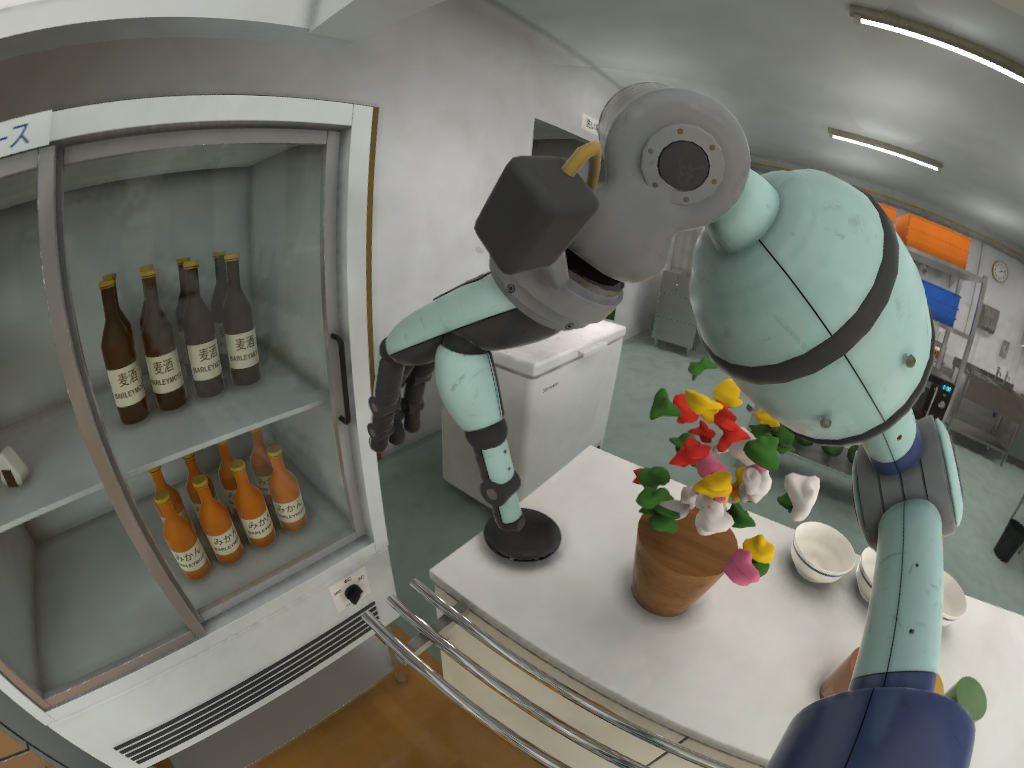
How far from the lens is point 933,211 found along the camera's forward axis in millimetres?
2912

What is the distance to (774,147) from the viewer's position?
3705mm

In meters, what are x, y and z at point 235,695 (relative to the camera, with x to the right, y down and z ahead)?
(-0.580, 0.653, 0.536)

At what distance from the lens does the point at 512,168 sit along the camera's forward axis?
79 mm

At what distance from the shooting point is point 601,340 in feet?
6.426

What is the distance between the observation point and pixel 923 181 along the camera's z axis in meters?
2.419

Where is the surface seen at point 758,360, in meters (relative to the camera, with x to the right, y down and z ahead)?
(0.100, -0.010, 0.145)

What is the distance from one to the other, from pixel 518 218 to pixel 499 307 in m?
0.091

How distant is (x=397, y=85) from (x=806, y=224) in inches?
82.84

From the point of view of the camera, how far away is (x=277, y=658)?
2.050 feet

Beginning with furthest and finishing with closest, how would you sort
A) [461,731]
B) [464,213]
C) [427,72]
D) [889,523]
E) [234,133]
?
1. [464,213]
2. [427,72]
3. [461,731]
4. [234,133]
5. [889,523]

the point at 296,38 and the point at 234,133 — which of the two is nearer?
the point at 234,133

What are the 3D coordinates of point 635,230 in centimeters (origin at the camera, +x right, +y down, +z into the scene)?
(4.2, -5.2, 12.7)

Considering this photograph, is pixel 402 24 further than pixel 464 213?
No

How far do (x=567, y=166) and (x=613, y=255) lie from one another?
0.061 meters

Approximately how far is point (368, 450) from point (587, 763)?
910 mm

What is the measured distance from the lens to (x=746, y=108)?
9.095 feet

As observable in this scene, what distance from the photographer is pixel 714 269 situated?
0.154 metres

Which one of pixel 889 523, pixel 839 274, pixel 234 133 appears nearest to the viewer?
pixel 839 274

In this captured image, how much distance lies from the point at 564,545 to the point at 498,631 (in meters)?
0.242

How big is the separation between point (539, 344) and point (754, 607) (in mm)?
1329

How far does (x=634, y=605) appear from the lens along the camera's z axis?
2.251 ft

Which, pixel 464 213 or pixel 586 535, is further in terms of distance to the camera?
pixel 464 213
